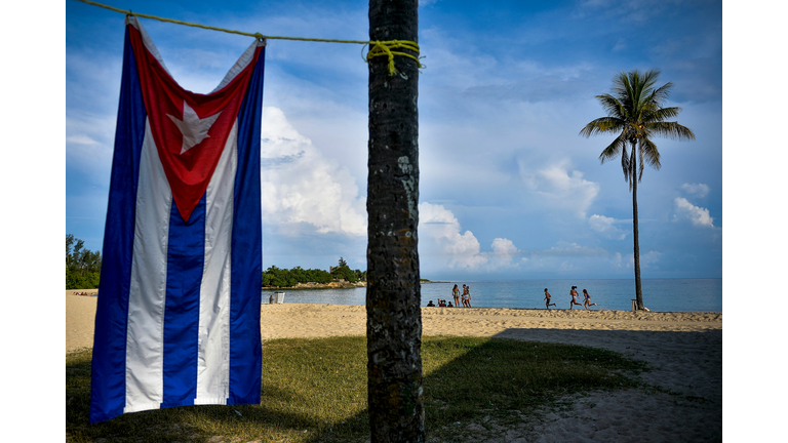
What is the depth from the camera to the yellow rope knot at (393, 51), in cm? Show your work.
Edge pixels: (366, 59), (420, 57)
Real span across the line of sight ~ 35.2 cm
Span in pixels = sqrt((420 - 366)**2 + (59 - 57)**2) = 54 px
Focal length ~ 420 px
Depth = focal length * real span / span in pixels = 420 * 35.2 / 54 = 273.8 cm
